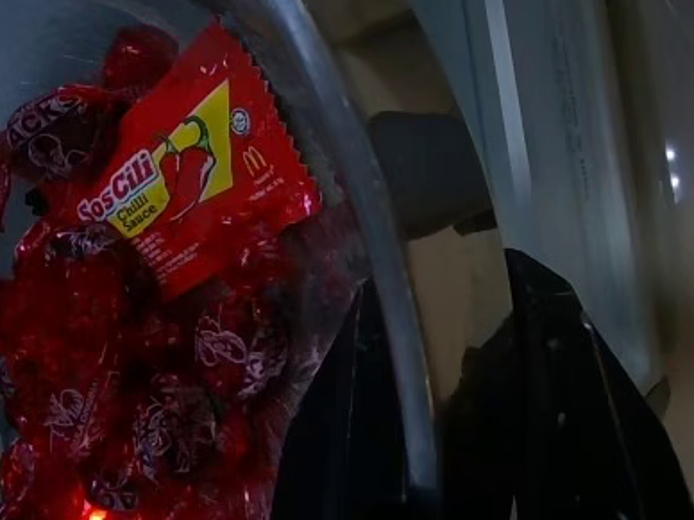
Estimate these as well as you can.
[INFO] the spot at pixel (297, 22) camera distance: 6.7 cm
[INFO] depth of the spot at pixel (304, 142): 11.9 cm
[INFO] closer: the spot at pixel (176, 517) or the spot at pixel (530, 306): The spot at pixel (530, 306)
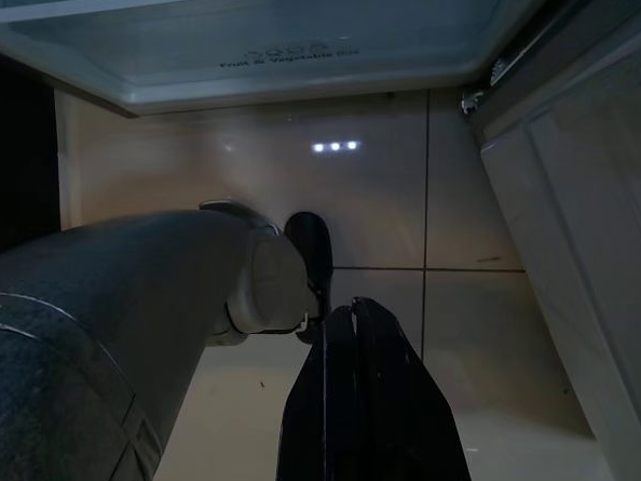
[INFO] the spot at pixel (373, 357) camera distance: 8.0 cm
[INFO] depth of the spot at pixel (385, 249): 64.8 cm
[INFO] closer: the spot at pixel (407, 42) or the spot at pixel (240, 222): The spot at pixel (240, 222)
